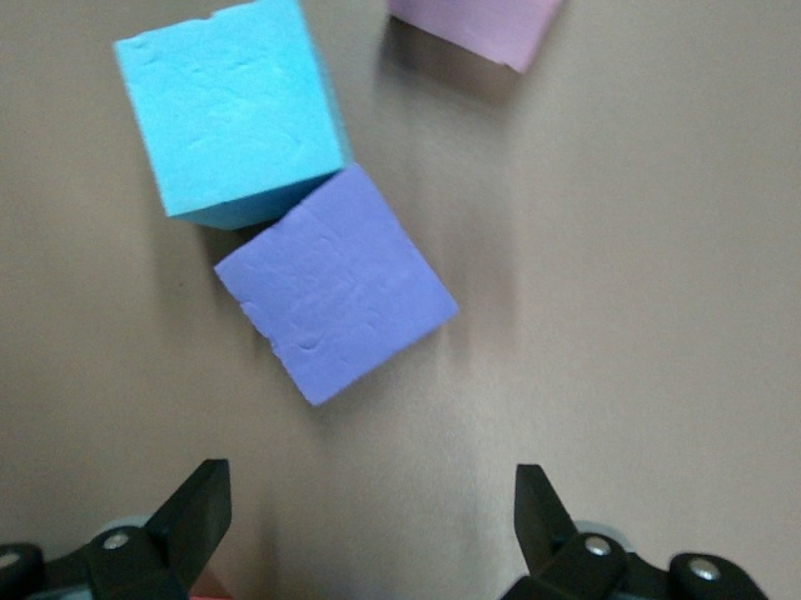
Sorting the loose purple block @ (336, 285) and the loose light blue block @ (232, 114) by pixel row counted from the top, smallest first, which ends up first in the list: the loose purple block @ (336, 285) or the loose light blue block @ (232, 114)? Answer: The loose light blue block.
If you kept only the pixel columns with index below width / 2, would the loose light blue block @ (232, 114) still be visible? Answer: Yes.
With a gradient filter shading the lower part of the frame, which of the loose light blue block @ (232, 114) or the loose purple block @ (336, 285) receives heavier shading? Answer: The loose purple block.
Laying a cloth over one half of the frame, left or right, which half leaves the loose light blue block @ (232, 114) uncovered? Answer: Right.
